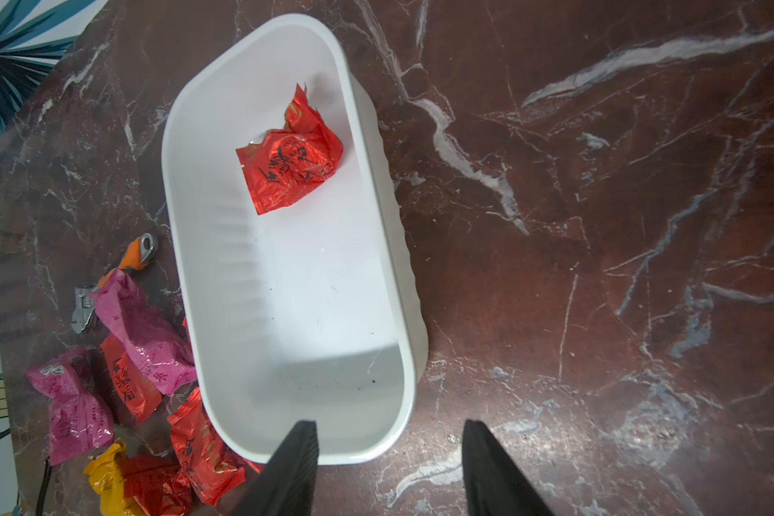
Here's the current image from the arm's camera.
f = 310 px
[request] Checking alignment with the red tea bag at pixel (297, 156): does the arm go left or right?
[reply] My answer: left.
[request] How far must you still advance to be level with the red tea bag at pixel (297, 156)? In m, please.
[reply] Close to 0.168 meters.
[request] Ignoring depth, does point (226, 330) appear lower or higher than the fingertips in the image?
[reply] Point (226, 330) is higher in the image.
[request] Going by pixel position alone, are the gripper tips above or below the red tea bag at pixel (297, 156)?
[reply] The gripper tips appear below the red tea bag at pixel (297, 156) in the photo.
